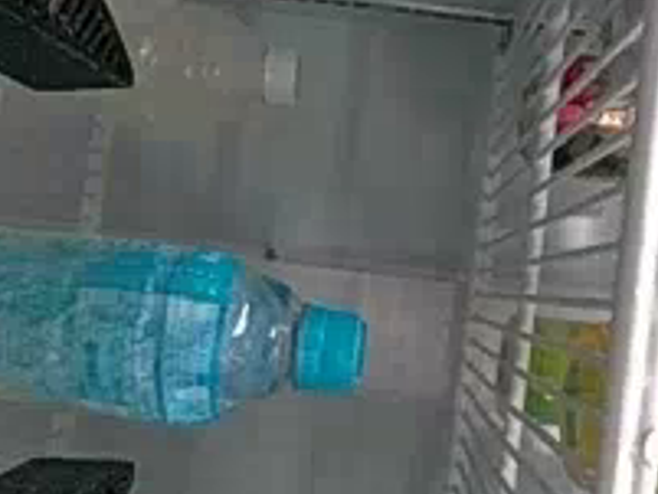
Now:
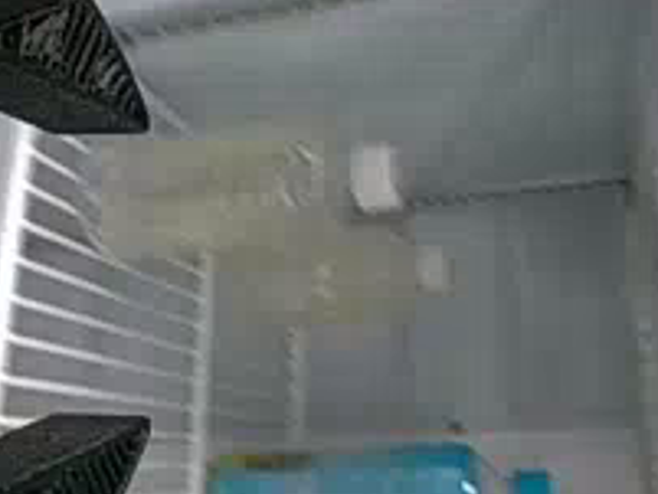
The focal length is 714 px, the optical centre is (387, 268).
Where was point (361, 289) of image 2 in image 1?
[190, 84]
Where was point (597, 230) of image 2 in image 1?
[462, 72]
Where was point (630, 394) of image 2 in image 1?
[456, 249]
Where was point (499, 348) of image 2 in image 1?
[333, 178]
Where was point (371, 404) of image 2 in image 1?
[182, 213]
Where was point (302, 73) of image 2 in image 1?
out of view
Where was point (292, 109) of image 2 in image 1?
out of view
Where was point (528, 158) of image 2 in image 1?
out of view
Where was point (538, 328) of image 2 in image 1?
[379, 165]
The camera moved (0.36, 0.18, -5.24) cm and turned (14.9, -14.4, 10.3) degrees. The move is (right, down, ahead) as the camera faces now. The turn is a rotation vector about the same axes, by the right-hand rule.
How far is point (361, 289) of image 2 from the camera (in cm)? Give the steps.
Match in image 1: (190, 84)
Lens distortion: small
Corrected for the turn = (190, 84) rotated by (-14.9, 14.4, -10.3) degrees = (366, 297)
Shift in y = 297 - 289 = 8 px, too small to triangulate
Depth ≈ 44.7 cm
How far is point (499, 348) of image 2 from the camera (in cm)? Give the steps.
Match in image 1: (333, 178)
Lens distortion: small
Corrected for the turn = (333, 178) rotated by (-14.9, 14.4, -10.3) degrees = (515, 360)
Shift in x = 515 - 499 = 16 px
Pixels from centre = 515 - 387 = 128 px
Depth = (focal length * move right - pixels from centre * move ahead) / shift = (714 * 0.36 - 128 * (-5.24)) / 16 = (257.04 - (-670.72)) / 16 = 927.76 / 16 = 58.0 cm
